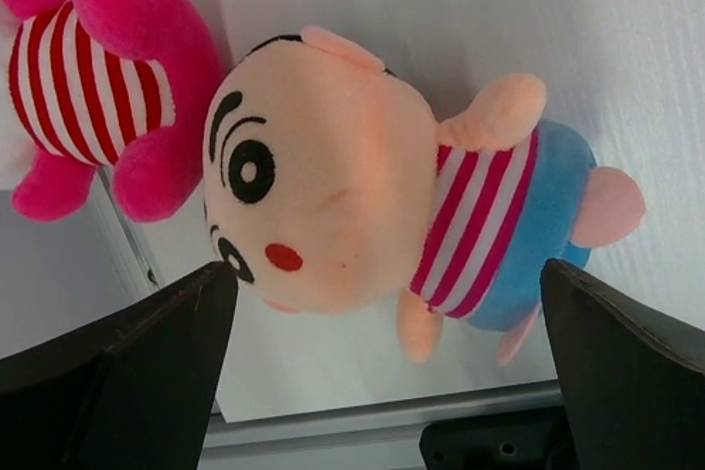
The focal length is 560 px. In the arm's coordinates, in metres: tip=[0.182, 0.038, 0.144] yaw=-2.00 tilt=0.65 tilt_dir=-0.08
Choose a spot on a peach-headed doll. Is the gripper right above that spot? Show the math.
Peach-headed doll: at (348, 201)
Going straight down, the gripper lands at: (427, 215)
Gap right in the image ≈ -0.024 m
Gap up in the image ≈ 0.009 m
Image right, in the arm's axes = (cos(yaw), sin(yaw)) = (cos(-2.00), sin(-2.00)) = (-0.416, -0.909)
Image up, in the arm's axes = (-sin(yaw), cos(yaw)) = (0.909, -0.416)
Move = gap right × image right + gap up × image up = -0.024 × (-0.416, -0.909) + 0.009 × (0.909, -0.416) = (0.018, 0.018) m
Target = tip + move = (0.182, 0.038) + (0.018, 0.018) = (0.200, 0.056) m
Distance to move = √(0.018² + 0.018²) = 0.025 m
Lined up (within 0.02 m)? 0.025 ≥ 0.02, so no
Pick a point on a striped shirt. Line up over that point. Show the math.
Striped shirt: at (84, 99)
Going straight down, the gripper lands at: (427, 215)
Gap right in the image ≈ -0.157 m
Gap up in the image ≈ 0.039 m
Image right, in the arm's axes = (cos(yaw), sin(yaw)) = (cos(-2.00), sin(-2.00)) = (-0.416, -0.909)
Image up, in the arm's axes = (-sin(yaw), cos(yaw)) = (0.909, -0.416)
Move = gap right × image right + gap up × image up = -0.157 × (-0.416, -0.909) + 0.039 × (0.909, -0.416) = (0.101, 0.126) m
Target = tip + move = (0.182, 0.038) + (0.101, 0.126) = (0.283, 0.164) m
Distance to move = √(0.101² + 0.126²) = 0.161 m
Lined up to begin with (within 0.02 m)? 0.161 ≥ 0.02, so no
